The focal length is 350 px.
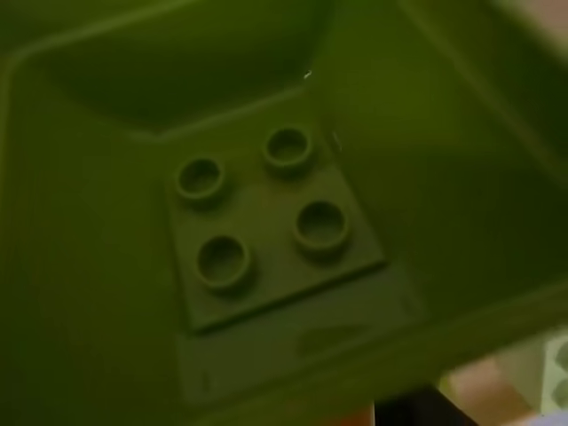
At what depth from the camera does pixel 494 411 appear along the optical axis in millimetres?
123

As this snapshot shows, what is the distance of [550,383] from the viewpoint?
0.103m

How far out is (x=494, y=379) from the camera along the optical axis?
0.119 m
